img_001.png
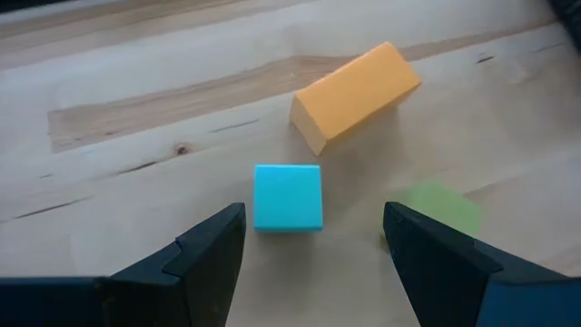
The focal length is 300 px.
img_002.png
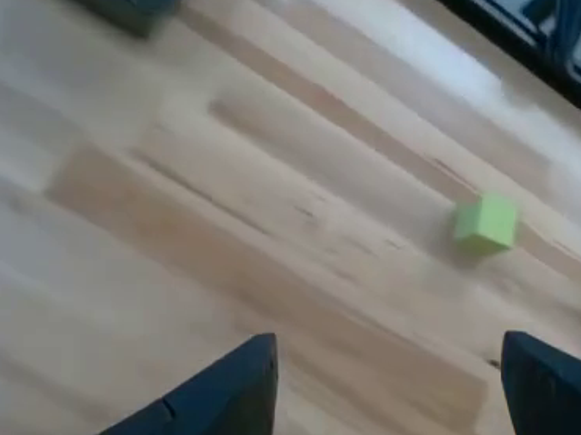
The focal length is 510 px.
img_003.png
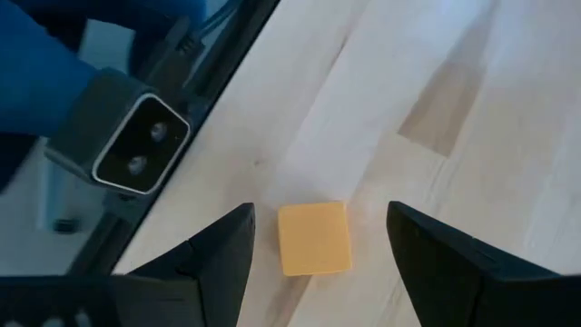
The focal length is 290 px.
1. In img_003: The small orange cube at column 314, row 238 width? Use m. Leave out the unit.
0.031
